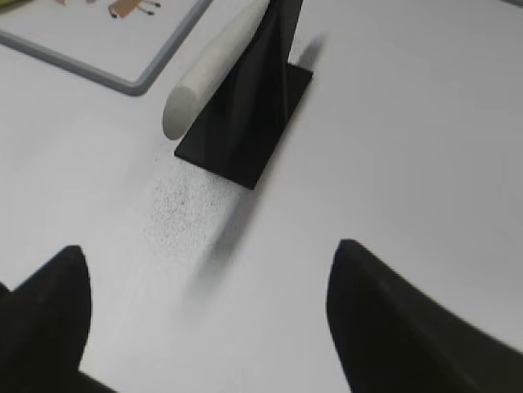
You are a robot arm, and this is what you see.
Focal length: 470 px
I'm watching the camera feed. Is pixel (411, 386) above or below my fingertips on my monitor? Below.
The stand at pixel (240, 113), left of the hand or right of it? Right.
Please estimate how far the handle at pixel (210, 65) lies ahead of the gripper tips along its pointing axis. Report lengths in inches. 6.8 in.
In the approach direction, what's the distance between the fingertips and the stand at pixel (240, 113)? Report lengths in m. 0.256 m.
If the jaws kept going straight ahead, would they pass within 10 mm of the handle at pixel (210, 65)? No.
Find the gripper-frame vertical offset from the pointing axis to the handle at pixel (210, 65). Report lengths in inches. Up by 0.9 in.
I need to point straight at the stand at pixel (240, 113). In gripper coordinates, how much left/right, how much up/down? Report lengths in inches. Right by 1.0 in; down by 1.2 in.
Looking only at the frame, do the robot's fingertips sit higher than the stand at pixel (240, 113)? No.
